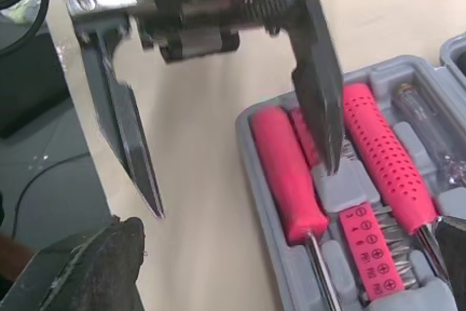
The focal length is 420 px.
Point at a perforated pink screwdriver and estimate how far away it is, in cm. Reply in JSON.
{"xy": [391, 166], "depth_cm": 21.4}
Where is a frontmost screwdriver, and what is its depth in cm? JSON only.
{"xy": [285, 166], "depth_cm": 22.6}
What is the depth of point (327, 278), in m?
0.197
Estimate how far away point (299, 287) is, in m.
0.197
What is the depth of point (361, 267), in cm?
19.4
